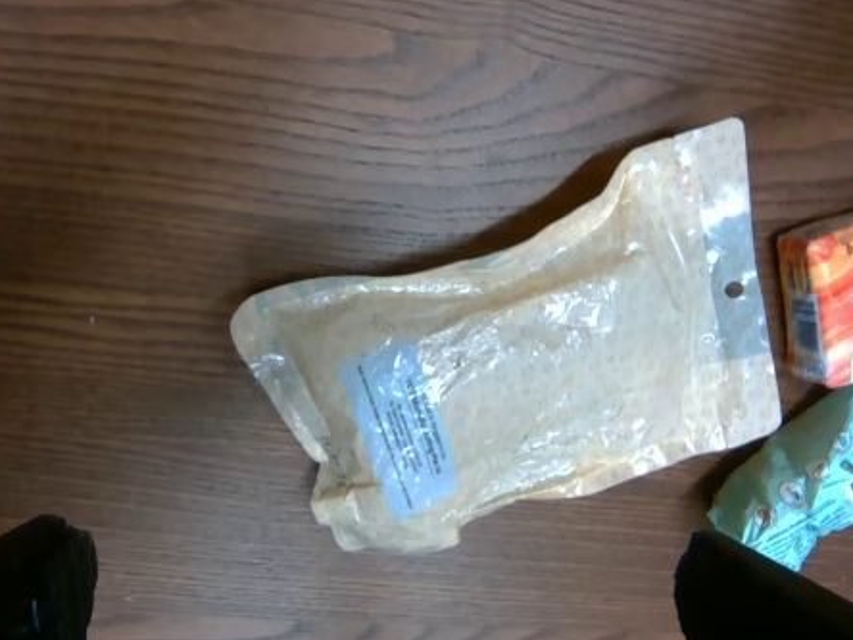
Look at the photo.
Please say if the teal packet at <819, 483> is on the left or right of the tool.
right
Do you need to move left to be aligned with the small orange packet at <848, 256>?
Nope.
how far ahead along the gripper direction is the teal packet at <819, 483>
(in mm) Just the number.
163
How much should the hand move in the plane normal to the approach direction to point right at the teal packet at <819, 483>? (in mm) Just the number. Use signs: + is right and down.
[211, 122]
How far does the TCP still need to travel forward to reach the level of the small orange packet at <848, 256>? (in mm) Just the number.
195
